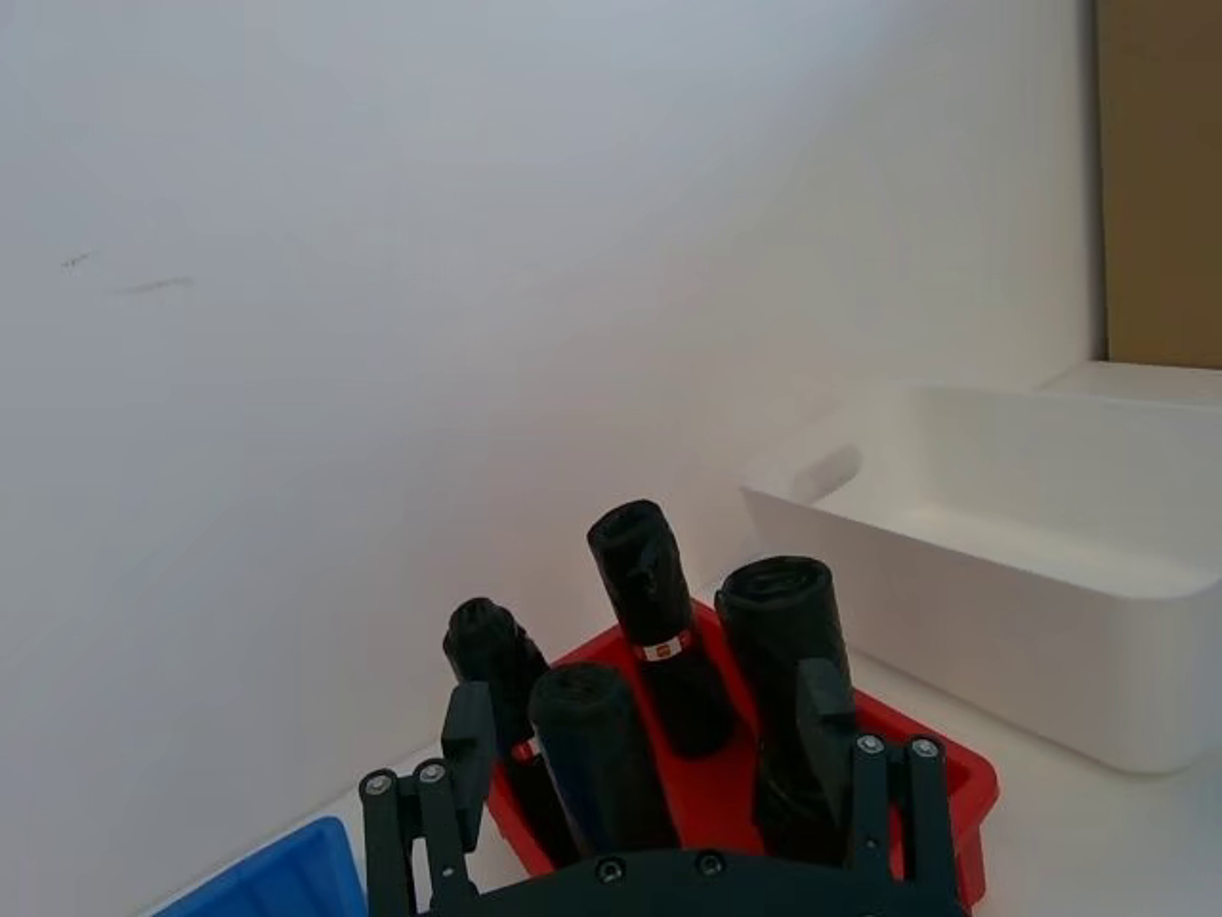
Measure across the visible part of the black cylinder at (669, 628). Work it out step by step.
Real size: about 3.7 cm
Edges: (630, 643), (693, 619)
Apparent size = sqrt((693 - 630)^2 + (643 - 619)^2) = 67 px
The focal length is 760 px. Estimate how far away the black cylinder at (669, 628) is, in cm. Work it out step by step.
Depth = focal length * real size / apparent size = 760 * 3.7 / 67 = 42.0 cm
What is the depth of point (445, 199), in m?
0.483
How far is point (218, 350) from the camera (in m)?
0.436
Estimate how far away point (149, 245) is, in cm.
41.1
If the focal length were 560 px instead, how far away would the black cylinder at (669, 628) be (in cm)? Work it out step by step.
Depth = focal length * real size / apparent size = 560 * 3.7 / 67 = 30.9 cm
